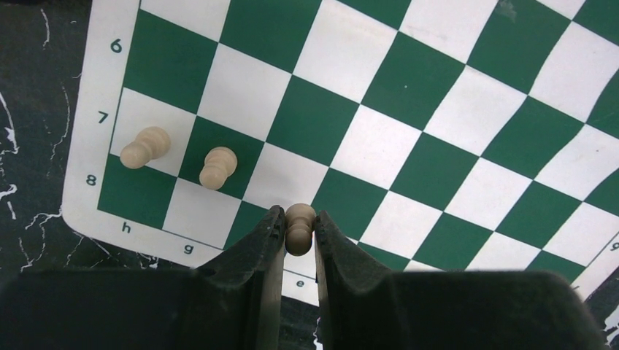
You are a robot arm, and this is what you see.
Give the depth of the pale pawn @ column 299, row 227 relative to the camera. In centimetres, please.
It's 13.1 centimetres away.
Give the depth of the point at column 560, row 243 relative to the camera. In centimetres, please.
It's 19.5 centimetres away.
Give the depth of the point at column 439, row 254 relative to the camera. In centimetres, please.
It's 19.6 centimetres away.
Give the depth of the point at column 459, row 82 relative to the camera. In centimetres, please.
It's 15.5 centimetres away.
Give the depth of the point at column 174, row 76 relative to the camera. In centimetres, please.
It's 15.1 centimetres away.
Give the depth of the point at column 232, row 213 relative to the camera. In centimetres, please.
It's 18.2 centimetres away.
